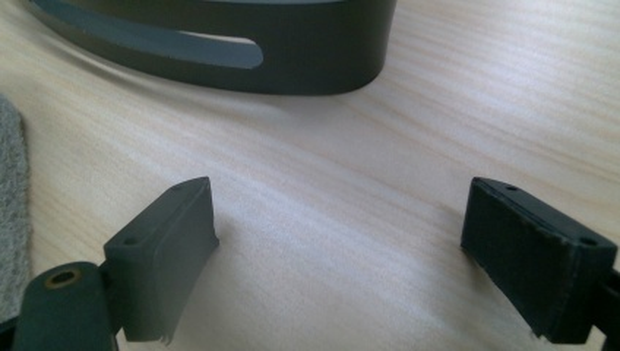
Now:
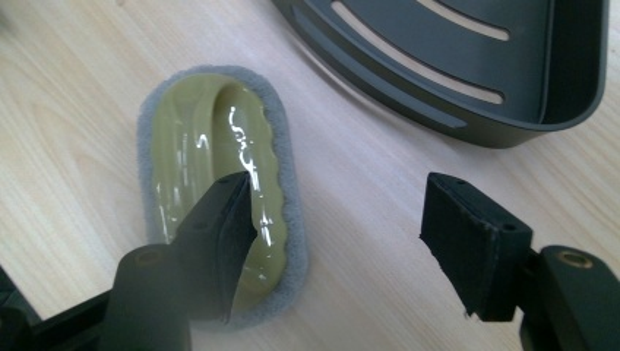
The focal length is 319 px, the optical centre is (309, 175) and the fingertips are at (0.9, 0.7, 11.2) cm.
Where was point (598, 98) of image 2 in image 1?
out of view
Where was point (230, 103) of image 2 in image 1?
out of view
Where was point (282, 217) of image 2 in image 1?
out of view
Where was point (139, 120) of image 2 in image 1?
out of view
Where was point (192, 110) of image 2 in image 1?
out of view
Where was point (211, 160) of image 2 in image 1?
out of view
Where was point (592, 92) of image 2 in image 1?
out of view
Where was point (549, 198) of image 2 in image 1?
[434, 135]
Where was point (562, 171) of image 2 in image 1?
[437, 100]
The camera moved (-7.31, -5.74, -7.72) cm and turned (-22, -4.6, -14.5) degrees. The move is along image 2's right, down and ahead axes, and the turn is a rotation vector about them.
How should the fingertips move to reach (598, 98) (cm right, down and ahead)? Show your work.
Match in image 1: out of view, so can't triangulate
Estimated depth ~ 14.8 cm
Right of the camera ~ 13.6 cm
Down from the camera ~ -3.6 cm
From the fingertips = (right, down, depth) - fingertips = (13.6, -3.6, 14.8) - (0.9, 0.7, 11.2) = (12.7, -4.3, 3.6) cm
Between the fingers? no
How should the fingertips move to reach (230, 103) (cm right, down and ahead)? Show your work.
Match in image 1: out of view, so can't triangulate
Estimated depth ~ 15.0 cm
Right of the camera = (x - centre x) * depth / focal length = (230 - 309) * 15.0 / 319 = -3.7 cm
Down from the camera = (y - centre y) * depth / focal length = (103 - 175) * 15.0 / 319 = -3.4 cm
From the fingertips = (right, down, depth) - fingertips = (-3.7, -3.4, 15.0) - (0.9, 0.7, 11.2) = (-4.6, -4.1, 3.8) cm
Between the fingers? no
